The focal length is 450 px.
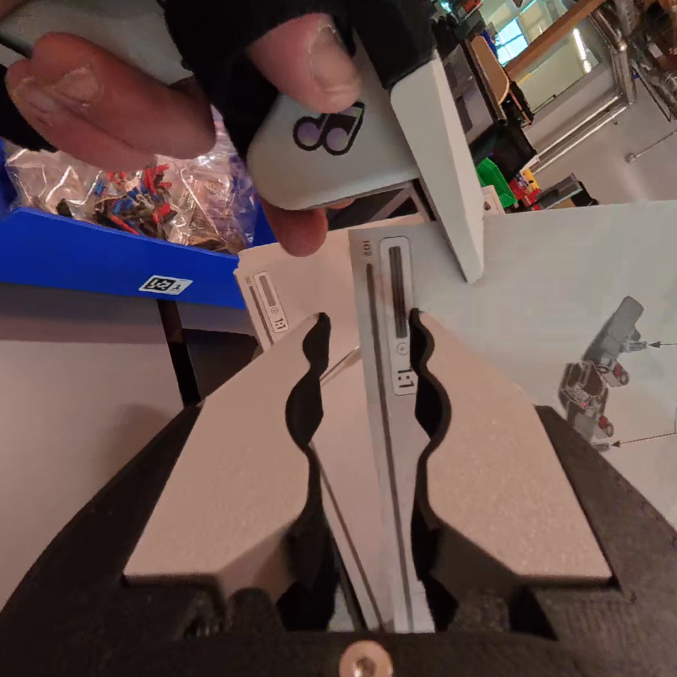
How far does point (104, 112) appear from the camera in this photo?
0.131m

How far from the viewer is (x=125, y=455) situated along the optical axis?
14.61 inches

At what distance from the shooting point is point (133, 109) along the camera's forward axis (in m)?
0.134

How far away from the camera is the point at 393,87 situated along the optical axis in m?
0.115

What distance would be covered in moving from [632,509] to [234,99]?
0.128m

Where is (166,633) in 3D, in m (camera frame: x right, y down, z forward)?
(-0.021, 0.037, 0.056)

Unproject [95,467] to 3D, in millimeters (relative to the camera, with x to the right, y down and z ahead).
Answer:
(-181, 98, 351)

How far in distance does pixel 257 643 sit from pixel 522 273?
133mm

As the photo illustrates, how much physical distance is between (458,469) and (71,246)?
13.98 inches

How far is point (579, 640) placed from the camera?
0.170 feet

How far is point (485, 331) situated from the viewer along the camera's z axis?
0.151 metres

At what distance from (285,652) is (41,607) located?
3.4 centimetres

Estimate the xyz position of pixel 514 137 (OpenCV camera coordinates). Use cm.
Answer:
(133.7, -149.9, 334.8)

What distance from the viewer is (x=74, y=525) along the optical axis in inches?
2.80

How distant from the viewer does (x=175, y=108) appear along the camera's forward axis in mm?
143

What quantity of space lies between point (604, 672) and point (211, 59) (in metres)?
0.133

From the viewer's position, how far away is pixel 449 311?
15.0 cm
